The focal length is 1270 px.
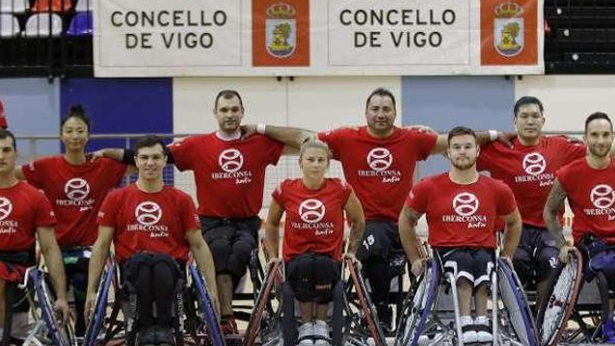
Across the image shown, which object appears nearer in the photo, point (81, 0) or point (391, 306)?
point (391, 306)

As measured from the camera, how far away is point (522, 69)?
15653 millimetres

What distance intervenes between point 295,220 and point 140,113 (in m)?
9.02

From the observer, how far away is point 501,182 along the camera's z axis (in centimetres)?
736

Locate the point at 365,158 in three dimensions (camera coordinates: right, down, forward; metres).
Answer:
(0.37, -0.09, 8.08)

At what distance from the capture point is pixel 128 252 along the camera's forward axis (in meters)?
7.15

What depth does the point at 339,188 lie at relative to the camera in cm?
737

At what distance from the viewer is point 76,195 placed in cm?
789

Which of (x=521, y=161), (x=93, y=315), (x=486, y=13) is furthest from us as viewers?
(x=486, y=13)

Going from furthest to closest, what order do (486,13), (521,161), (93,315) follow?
(486,13)
(521,161)
(93,315)

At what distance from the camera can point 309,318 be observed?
23.6 feet

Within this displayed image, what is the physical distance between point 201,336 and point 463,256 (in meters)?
1.55

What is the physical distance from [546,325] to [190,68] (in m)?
9.15

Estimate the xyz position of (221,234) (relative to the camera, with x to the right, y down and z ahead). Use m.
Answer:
(-0.53, 0.38, 7.84)

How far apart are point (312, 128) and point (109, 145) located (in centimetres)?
251

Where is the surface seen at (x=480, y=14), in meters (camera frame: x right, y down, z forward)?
(2.12, -1.93, 15.54)

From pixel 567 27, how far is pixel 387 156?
8.79 m

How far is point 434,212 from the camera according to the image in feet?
24.0

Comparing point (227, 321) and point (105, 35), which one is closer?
point (227, 321)

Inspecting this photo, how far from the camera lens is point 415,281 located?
730 centimetres

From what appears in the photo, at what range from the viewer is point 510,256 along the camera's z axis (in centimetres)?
740

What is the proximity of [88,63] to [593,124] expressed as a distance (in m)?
9.92

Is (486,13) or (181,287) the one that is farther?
(486,13)
